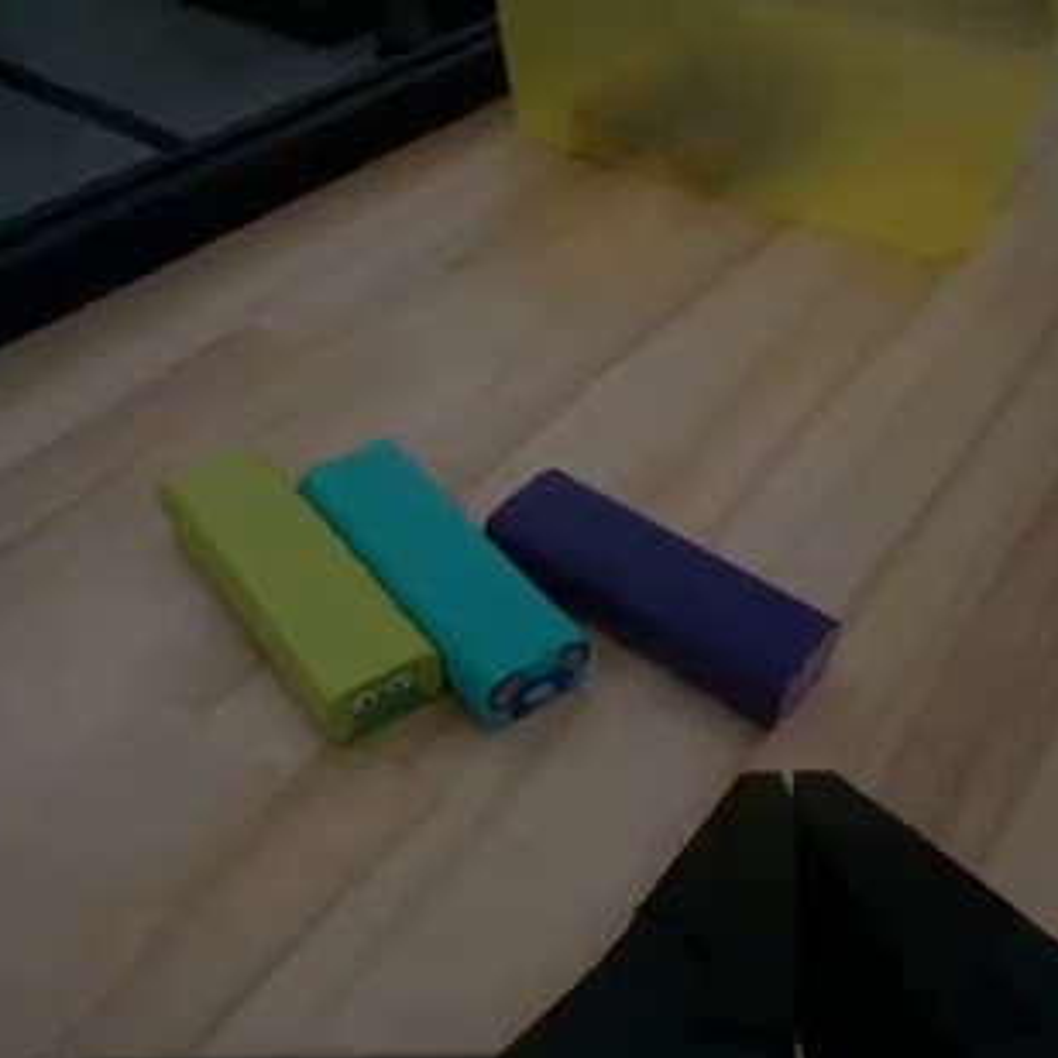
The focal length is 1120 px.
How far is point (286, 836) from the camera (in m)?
0.198
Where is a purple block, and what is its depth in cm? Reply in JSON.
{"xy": [657, 589], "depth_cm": 22.9}
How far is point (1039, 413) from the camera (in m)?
0.308
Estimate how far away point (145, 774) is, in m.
0.204
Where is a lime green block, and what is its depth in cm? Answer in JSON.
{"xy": [352, 654], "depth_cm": 21.0}
